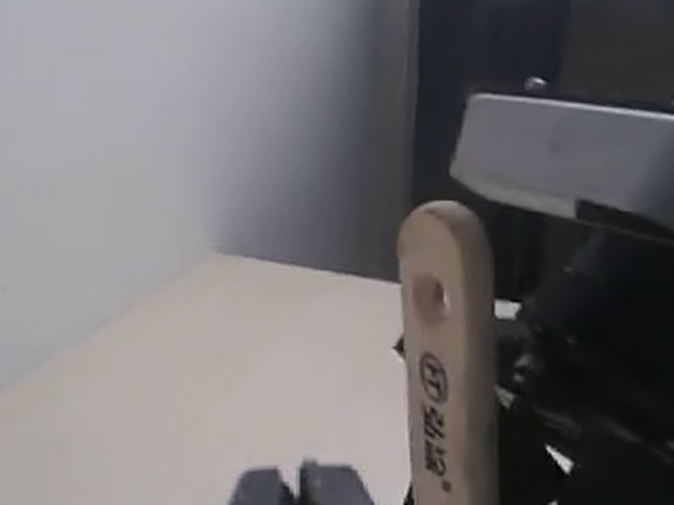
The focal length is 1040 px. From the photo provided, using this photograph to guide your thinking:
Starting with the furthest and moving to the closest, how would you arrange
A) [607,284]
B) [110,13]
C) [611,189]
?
[110,13] > [607,284] > [611,189]

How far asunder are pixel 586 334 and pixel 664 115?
57 mm

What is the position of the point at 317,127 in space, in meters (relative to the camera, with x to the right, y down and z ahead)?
(-0.023, -0.147, 1.227)

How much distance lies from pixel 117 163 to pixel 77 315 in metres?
0.131

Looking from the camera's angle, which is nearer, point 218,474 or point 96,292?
point 218,474

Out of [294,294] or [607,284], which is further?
[294,294]

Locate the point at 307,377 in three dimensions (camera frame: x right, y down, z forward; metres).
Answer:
(-0.023, 0.096, 0.800)

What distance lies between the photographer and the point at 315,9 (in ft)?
3.842

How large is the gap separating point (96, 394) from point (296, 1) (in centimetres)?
53.9

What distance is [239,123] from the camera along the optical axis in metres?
1.048

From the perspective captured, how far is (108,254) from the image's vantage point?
0.872 metres

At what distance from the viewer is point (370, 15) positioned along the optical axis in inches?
51.99

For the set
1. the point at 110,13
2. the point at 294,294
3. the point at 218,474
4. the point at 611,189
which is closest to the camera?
the point at 611,189

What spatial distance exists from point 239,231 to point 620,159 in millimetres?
870

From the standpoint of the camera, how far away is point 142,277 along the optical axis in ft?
3.037

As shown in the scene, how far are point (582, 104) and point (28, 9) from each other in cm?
58.0

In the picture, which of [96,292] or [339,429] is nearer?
[339,429]

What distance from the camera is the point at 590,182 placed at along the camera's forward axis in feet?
0.766

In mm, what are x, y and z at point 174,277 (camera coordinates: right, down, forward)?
(-154, 24, 974)

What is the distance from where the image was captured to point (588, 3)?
51.54 inches

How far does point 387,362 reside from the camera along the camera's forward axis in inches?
32.64

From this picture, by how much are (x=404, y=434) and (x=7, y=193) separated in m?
0.332

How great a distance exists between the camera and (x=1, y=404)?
0.743 m
